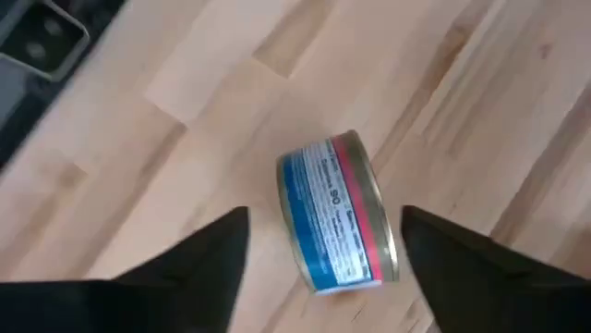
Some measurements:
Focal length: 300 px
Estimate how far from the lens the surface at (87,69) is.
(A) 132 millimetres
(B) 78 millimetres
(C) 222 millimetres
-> (C)
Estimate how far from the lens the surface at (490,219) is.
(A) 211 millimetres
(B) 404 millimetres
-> (A)
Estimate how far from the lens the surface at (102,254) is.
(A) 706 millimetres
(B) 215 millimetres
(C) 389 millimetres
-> (B)
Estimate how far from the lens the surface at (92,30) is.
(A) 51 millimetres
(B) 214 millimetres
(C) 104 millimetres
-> (B)
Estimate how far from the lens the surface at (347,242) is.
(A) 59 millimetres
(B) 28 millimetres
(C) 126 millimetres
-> (C)
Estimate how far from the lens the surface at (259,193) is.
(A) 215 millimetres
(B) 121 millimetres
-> (A)
